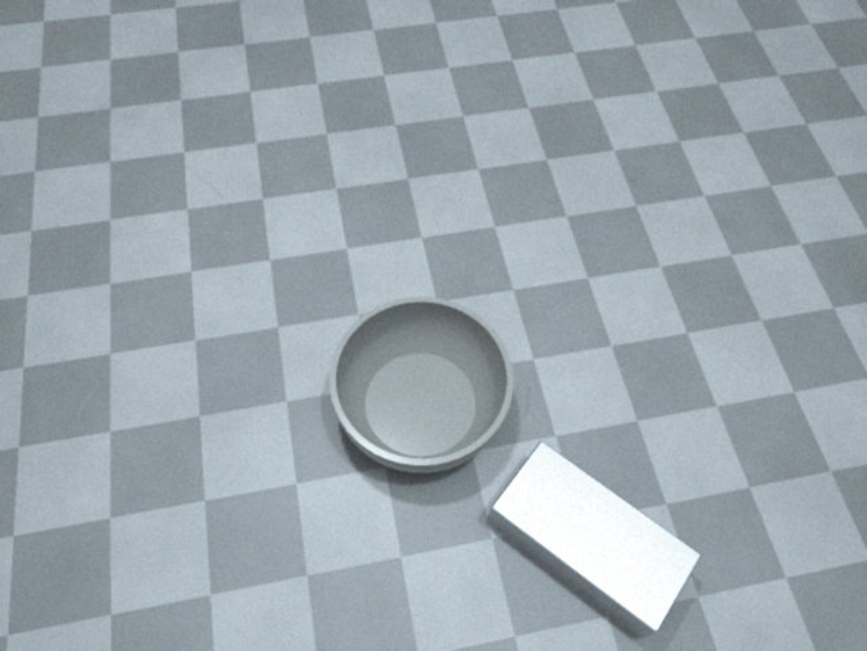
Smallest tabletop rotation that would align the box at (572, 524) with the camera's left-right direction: 38 deg
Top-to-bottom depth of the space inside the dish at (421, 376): 34 mm
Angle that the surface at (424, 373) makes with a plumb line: 90 deg
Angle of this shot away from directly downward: 28 deg
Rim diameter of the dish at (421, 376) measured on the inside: 83 mm
